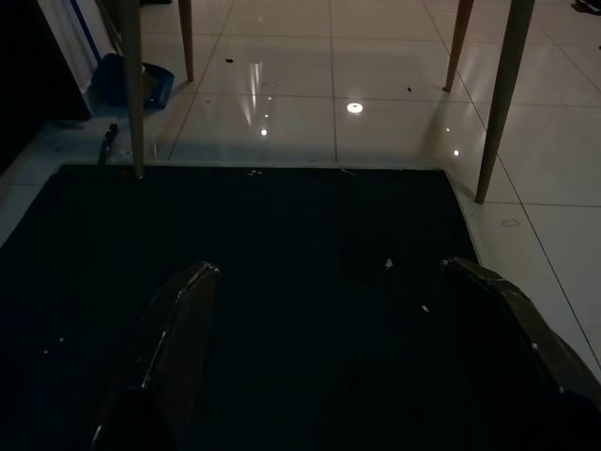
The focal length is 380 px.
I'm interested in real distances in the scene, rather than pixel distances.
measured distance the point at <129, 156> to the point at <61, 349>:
669 mm
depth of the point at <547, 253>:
1059 mm
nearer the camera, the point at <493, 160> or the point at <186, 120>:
the point at <493, 160>
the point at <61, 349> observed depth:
877 mm
